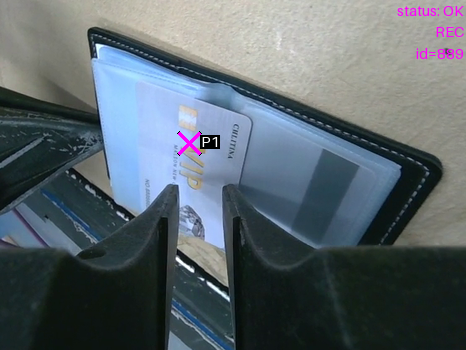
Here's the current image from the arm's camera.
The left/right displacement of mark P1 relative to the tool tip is 0.5 centimetres left.
